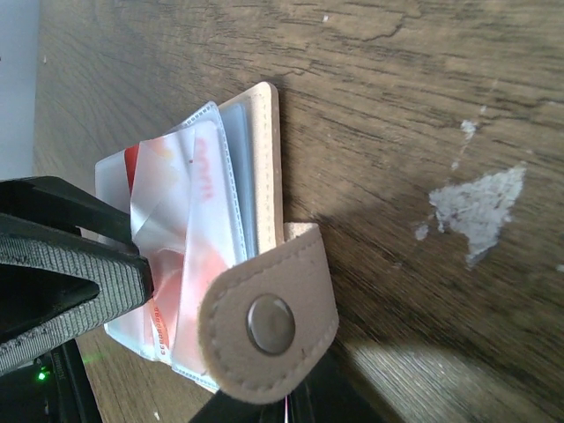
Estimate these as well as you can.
Tell me: point column 110, row 101 or point column 298, row 55, which is nearer the camera? Answer in a sentence.
Answer: Looking at point column 110, row 101 and point column 298, row 55, the camera sits closer to point column 298, row 55.
Point column 170, row 25 is how far from the camera? Answer in a sentence.
Answer: Measured from the camera, point column 170, row 25 is 152mm away.
Let me know the depth of point column 277, row 140. Answer in a sentence.
Answer: Point column 277, row 140 appears at a camera distance of 97mm.
